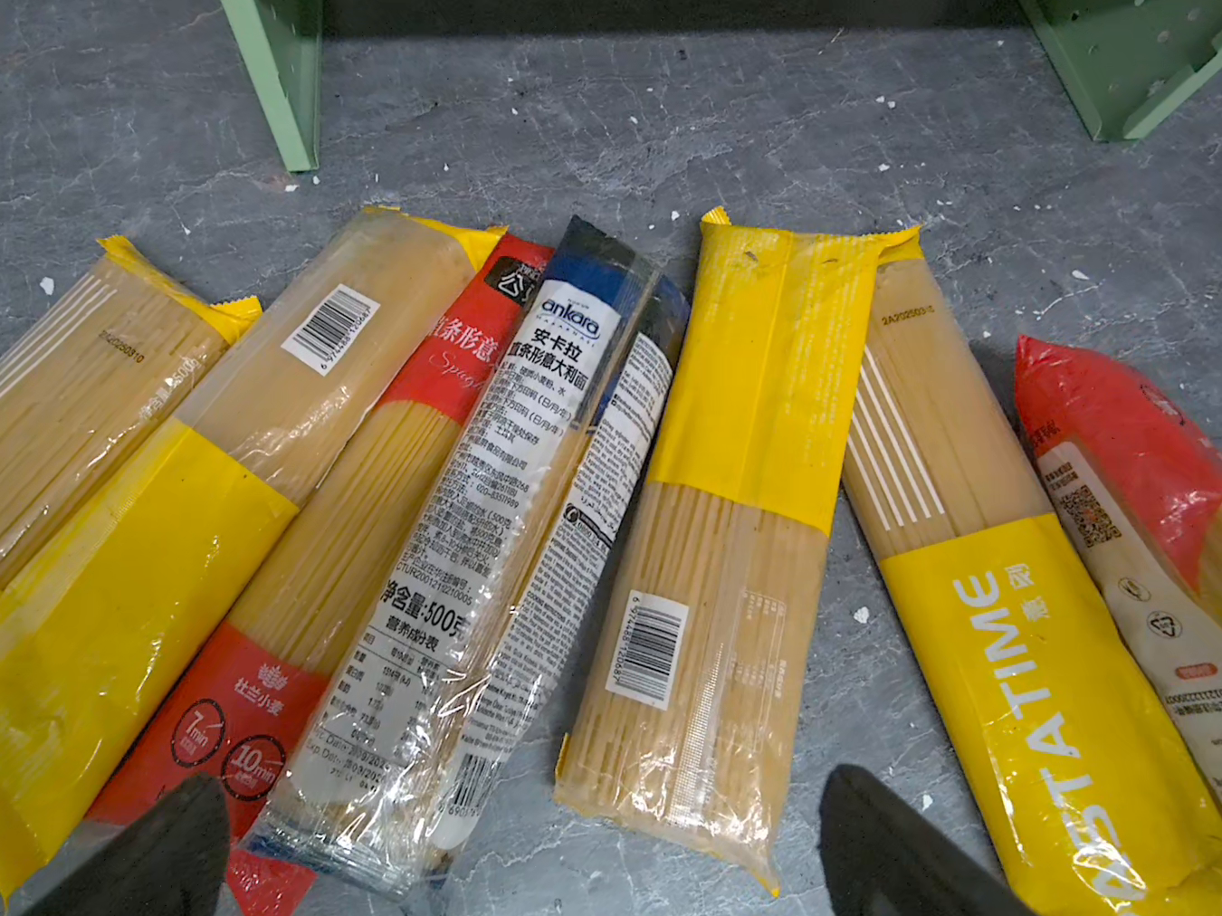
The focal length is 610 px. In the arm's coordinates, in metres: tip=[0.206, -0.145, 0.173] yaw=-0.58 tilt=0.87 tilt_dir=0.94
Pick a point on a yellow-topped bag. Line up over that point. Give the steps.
Yellow-topped bag: at (95, 633)
Where the gripper would land: (494, 774)
Gap right in the image: about -0.147 m
Gap up in the image: about 0.046 m
Image right, in the arm's axes = (cos(yaw), sin(yaw)) = (cos(-0.58), sin(-0.58)) = (0.836, -0.548)
Image up, in the arm's axes = (-sin(yaw), cos(yaw)) = (0.548, 0.836)
Move = gap right * image right + gap up * image up = -0.147 * (0.836, -0.548) + 0.046 * (0.548, 0.836) = (-0.098, 0.119) m
Target = tip + move = (0.206, -0.145) + (-0.098, 0.119) = (0.108, -0.026) m
Length of the move = sqrt((-0.098)^2 + 0.119^2) = 0.154 m
Lined up already (within 0.02 m)? 0.154 >= 0.02, so no
